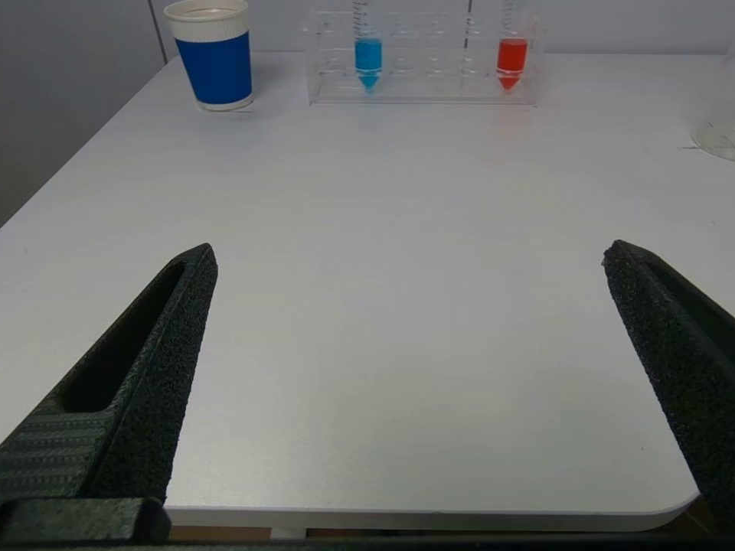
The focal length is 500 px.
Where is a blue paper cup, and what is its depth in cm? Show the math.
Location: (210, 27)
Edges: (182, 56), (249, 52)
Size in the image = √((249 - 182)² + (56 - 52)²) = 67 px
Actual size ≈ 6.3 cm
Distance = focal length · actual size / size in the image = 500 · 6.3 / 67 = 47.0 cm
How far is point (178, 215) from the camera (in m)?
0.368
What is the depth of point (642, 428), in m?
0.233
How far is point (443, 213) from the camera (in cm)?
36.6
